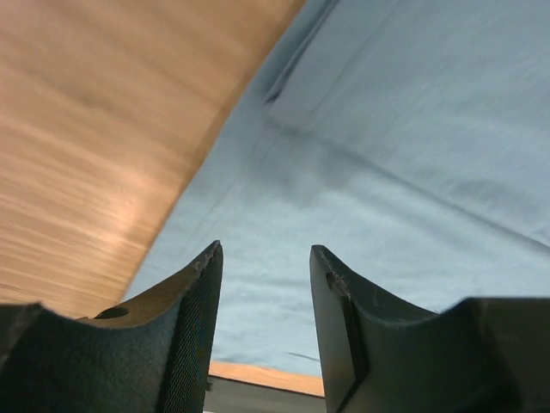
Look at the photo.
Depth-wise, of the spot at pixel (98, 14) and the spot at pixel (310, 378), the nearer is the spot at pixel (98, 14).
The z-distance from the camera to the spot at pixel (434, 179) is 16.5 centimeters.
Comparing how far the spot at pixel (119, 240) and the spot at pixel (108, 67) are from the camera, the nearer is the spot at pixel (108, 67).
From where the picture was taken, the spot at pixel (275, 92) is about 13.0 centimeters away.
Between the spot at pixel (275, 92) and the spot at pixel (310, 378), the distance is 33.5 centimeters.
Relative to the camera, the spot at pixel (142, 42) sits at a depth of 11.5 centimeters.
